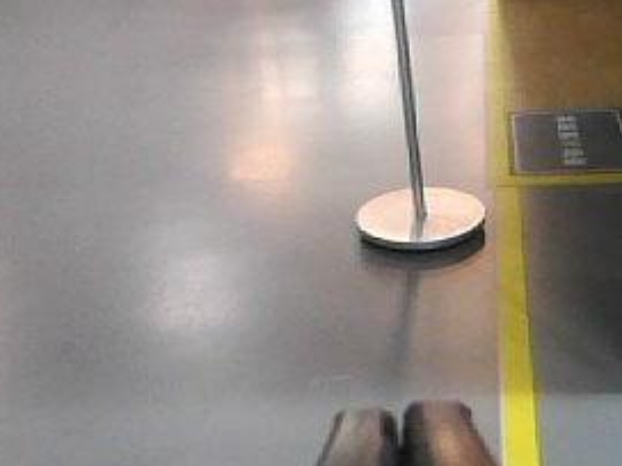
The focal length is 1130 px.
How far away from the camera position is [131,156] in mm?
2959

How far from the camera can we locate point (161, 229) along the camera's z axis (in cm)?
249.3

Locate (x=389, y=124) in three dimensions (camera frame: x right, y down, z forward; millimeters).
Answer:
(208, -288, 2982)

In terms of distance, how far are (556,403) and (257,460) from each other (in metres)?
0.46

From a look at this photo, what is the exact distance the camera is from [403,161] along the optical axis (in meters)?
2.72

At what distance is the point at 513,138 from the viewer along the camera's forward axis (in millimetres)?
2797

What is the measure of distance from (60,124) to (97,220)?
768 millimetres

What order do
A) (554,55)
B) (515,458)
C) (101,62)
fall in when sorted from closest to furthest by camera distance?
(515,458) → (554,55) → (101,62)

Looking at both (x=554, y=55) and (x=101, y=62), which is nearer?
(x=554, y=55)

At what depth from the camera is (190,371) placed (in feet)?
6.35

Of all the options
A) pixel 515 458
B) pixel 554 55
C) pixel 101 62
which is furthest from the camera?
pixel 101 62

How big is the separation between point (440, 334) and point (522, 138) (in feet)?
3.24

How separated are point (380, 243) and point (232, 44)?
176.8 centimetres

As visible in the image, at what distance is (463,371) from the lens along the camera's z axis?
183.6 cm

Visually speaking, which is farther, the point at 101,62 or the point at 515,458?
the point at 101,62

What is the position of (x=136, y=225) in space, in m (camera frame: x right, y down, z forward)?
(-0.384, -0.018, 2.535)

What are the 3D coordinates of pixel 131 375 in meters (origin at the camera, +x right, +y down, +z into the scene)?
(-0.300, 0.240, 1.942)

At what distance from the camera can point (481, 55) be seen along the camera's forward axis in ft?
11.36

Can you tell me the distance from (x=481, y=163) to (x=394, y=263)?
544 mm

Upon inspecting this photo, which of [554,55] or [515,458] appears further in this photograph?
[554,55]

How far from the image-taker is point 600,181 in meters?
2.48

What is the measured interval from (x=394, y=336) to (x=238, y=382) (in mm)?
280

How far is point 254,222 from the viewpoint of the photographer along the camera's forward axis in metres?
2.48
